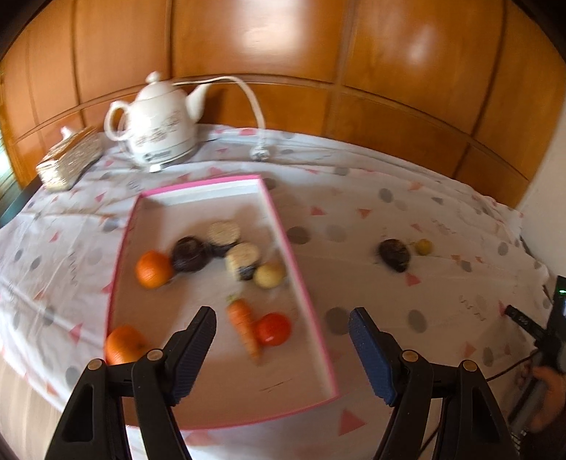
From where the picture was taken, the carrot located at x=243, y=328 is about 6.9 in away.
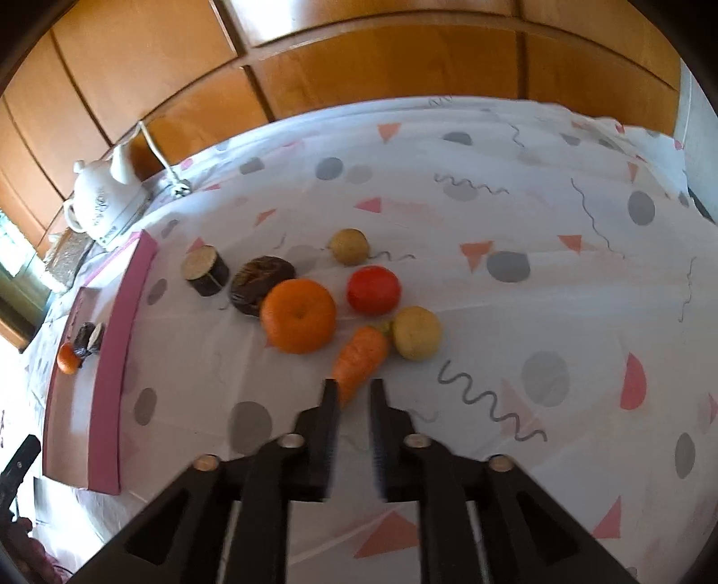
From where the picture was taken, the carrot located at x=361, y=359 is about 5.1 in away.
